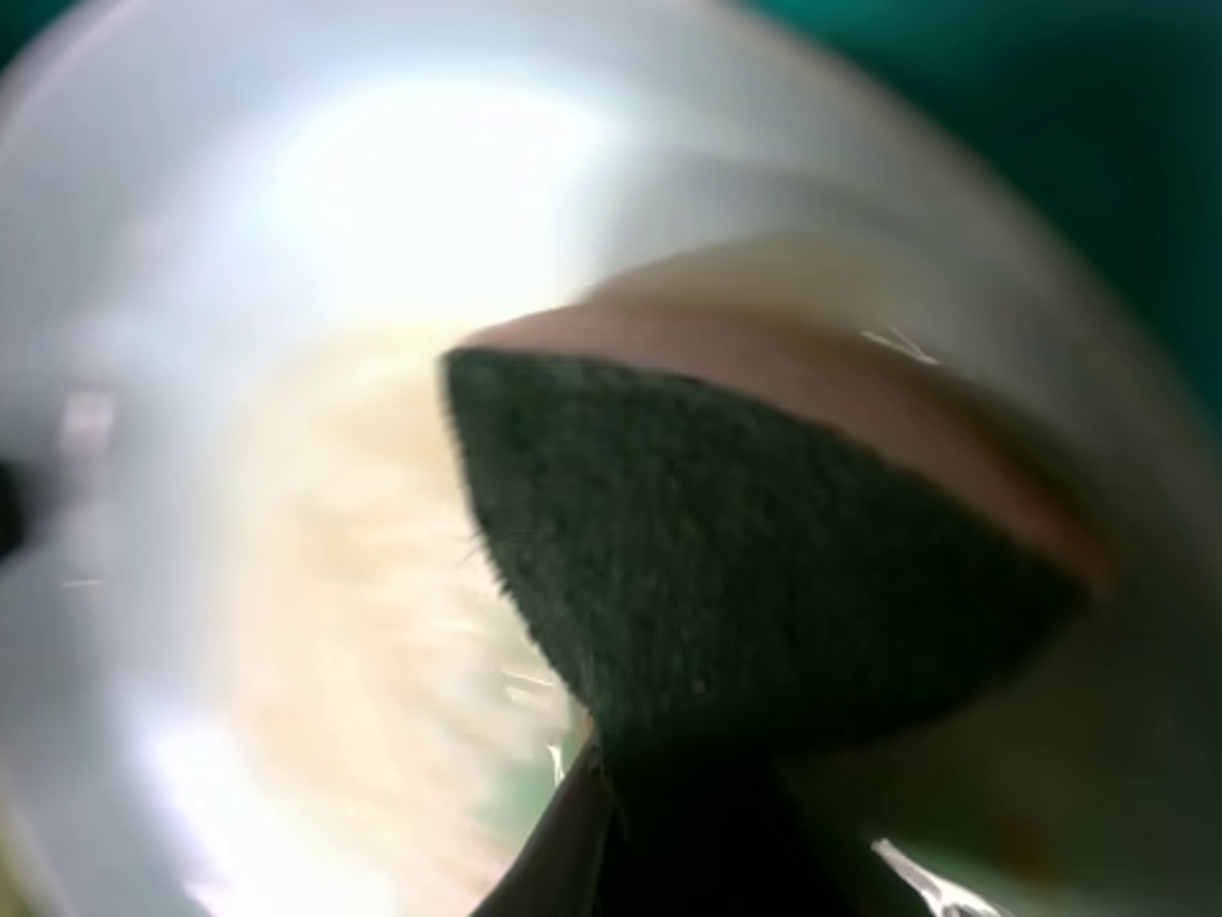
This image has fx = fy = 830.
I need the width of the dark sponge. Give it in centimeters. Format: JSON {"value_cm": 3.0}
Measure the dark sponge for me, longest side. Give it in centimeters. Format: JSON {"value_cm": 5.5}
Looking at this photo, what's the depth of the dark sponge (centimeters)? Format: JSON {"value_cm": 7.0}
